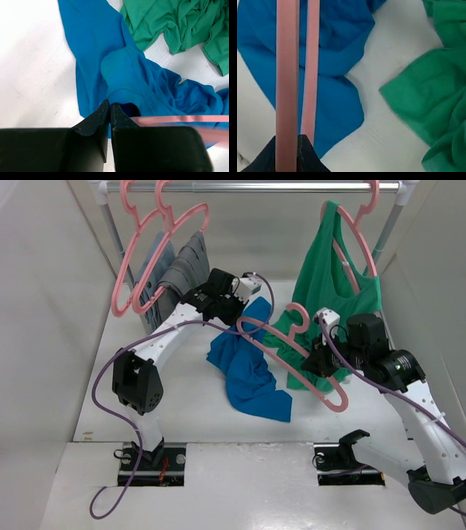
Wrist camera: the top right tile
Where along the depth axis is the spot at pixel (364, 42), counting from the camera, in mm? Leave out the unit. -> 374
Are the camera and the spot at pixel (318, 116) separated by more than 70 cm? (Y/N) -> N.
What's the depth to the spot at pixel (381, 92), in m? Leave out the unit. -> 0.393
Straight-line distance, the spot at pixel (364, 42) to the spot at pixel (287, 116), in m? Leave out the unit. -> 0.280
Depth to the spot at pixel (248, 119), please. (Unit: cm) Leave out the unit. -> 41.8
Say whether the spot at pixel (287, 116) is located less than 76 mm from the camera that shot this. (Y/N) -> N.
